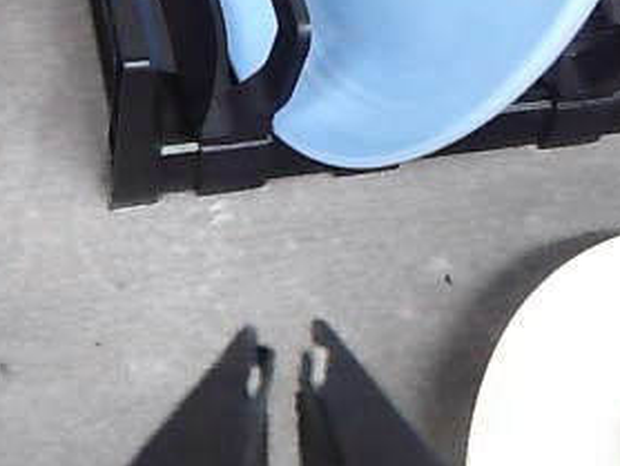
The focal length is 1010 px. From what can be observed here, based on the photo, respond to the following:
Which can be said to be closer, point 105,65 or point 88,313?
point 88,313

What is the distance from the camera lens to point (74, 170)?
1.128 ft

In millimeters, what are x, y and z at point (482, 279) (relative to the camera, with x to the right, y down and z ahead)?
(60, 16, 357)

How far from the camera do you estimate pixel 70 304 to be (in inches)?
12.69

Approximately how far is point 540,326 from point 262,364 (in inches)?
9.11

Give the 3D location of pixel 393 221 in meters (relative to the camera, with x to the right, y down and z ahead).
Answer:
(0.030, -0.004, 0.361)

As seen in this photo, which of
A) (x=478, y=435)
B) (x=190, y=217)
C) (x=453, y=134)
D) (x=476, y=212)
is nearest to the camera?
(x=453, y=134)

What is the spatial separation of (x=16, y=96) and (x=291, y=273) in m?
0.12

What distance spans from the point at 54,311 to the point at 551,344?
15.8 cm

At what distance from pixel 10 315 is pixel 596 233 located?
207 mm

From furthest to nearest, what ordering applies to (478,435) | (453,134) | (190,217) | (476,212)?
(476,212) → (190,217) → (478,435) → (453,134)

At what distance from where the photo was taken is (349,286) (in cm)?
34.5

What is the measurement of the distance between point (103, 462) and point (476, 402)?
113mm

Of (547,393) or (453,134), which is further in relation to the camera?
(547,393)

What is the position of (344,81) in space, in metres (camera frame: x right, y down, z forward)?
(0.012, -0.051, 0.339)

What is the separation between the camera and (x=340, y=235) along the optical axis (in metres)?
0.35

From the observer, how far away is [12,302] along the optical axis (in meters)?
0.32

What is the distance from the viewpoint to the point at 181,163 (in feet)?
1.10

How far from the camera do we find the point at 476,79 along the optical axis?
10.88 inches

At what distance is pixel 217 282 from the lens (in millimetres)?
336

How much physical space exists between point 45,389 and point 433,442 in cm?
12.0

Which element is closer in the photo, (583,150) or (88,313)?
(88,313)

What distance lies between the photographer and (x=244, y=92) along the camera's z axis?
330mm
